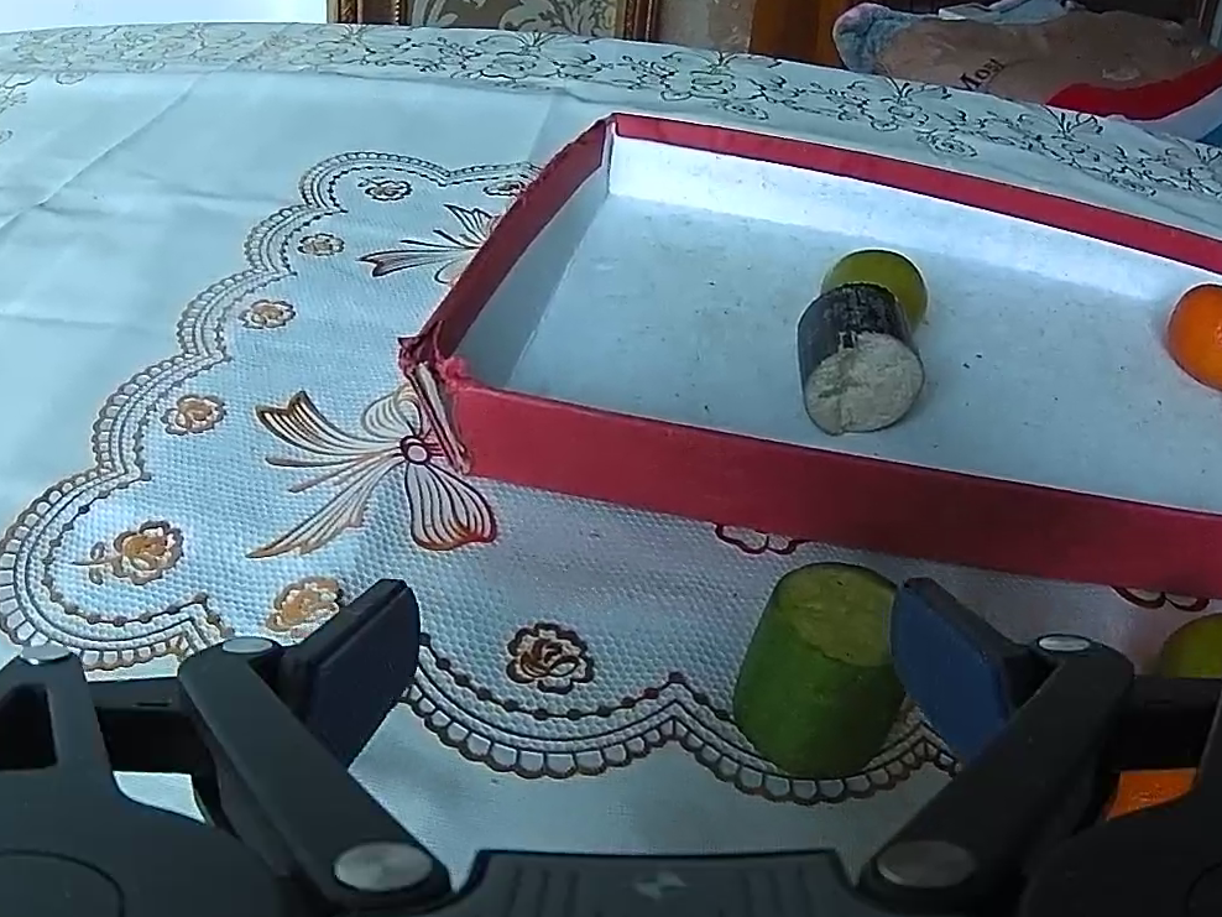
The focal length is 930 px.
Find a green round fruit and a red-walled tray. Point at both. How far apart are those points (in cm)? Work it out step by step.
Green round fruit: at (889, 271), depth ≈ 27.9 cm
Red-walled tray: at (615, 349), depth ≈ 27.7 cm
Difference in the image plane ≈ 8.8 cm
Depth difference = 27.9 - 27.7 = 0.2 cm
Distance = √(difference in the image plane² + depth difference²) = √(8.8² + 0.2²) = 8.8 cm
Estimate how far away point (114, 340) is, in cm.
25.1
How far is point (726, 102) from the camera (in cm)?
50.2
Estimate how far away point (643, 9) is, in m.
1.033
